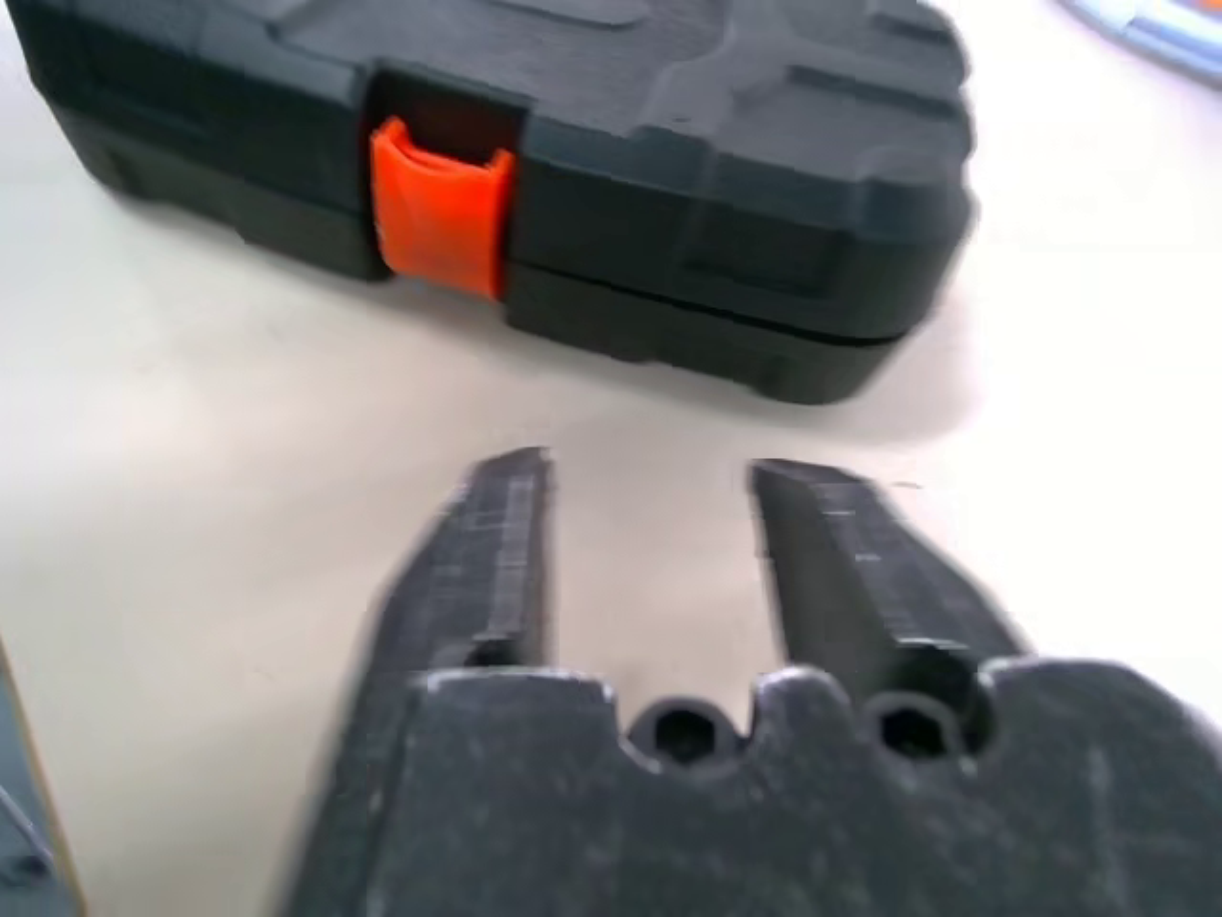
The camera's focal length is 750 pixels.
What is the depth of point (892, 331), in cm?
17.9
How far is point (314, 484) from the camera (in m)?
0.162
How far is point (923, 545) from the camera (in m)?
0.077
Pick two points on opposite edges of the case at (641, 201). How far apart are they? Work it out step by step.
True size ≈ 21.0 cm
Endpoints: (155, 201), (970, 201)
Size in the image = 970 - 155 = 815 px
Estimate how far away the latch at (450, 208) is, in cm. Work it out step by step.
True size ≈ 3.1 cm
Endpoints: (373, 200), (504, 215)
Size in the image = √((504 - 373)² + (215 - 200)²) = 132 px
Distance = focal length × true size / size in the image = 750 × 3.1 / 132 = 17.6 cm
